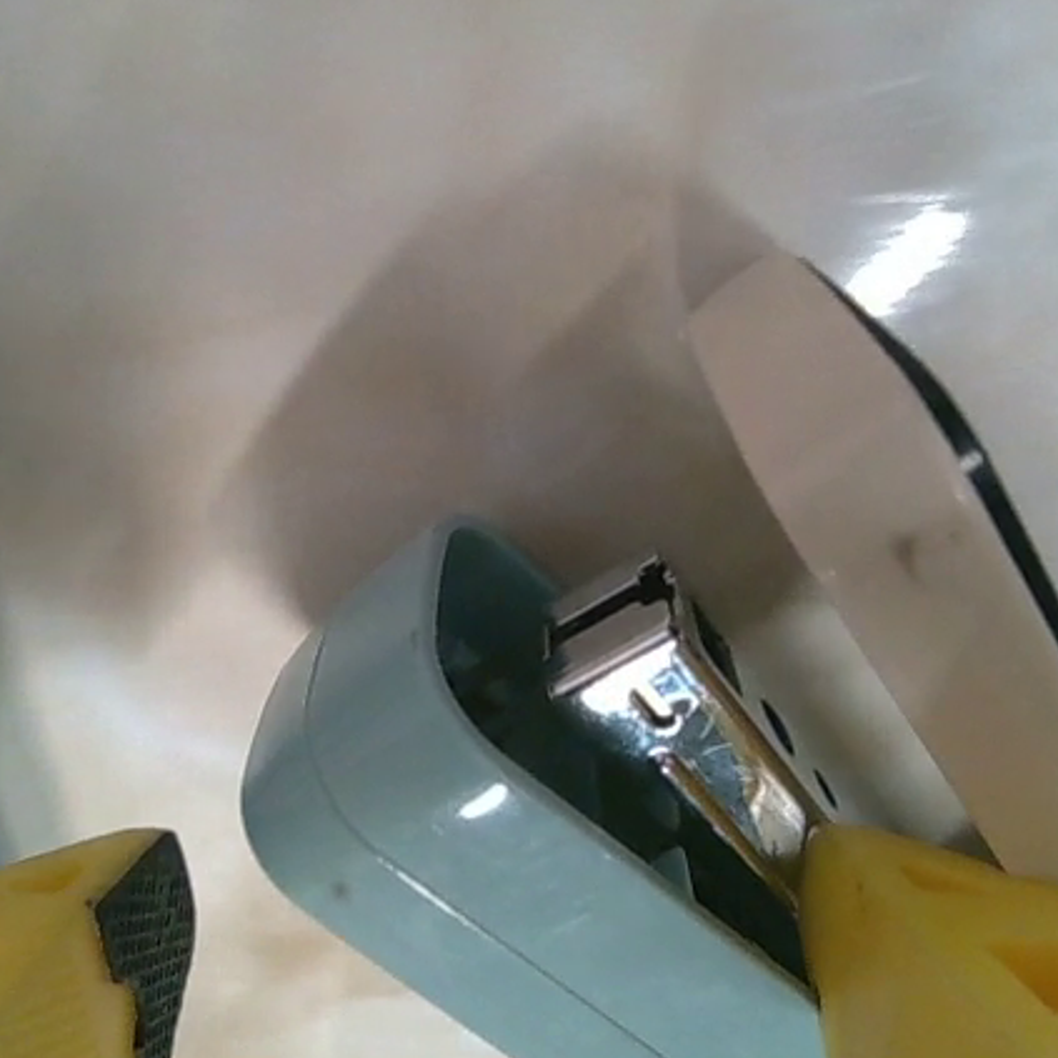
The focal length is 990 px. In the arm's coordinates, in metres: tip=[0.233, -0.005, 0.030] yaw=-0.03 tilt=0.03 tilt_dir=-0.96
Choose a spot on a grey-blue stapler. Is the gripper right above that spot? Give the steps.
Grey-blue stapler: pixel (413, 824)
Going straight down, the gripper lands at: (492, 877)
Gap right in the picture ≈ -0.006 m
Gap up in the picture ≈ 0.016 m
Picture right, in the arm's axes = (cos(yaw), sin(yaw)) = (cos(-0.03), sin(-0.03)) = (1.000, -0.030)
Picture up, in the arm's axes = (-sin(yaw), cos(yaw)) = (0.030, 1.000)
Move = gap right · picture right + gap up · picture up = -0.006 · (1.000, -0.030) + 0.016 · (0.030, 1.000) = (-0.006, 0.016) m
Target = tip + move = (0.233, -0.005) + (-0.006, 0.016) = (0.227, 0.011) m
Distance to move = √((-0.006)² + 0.016²) = 0.017 m
Lined up (within 0.02 m)? 0.017 < 0.02, so yes
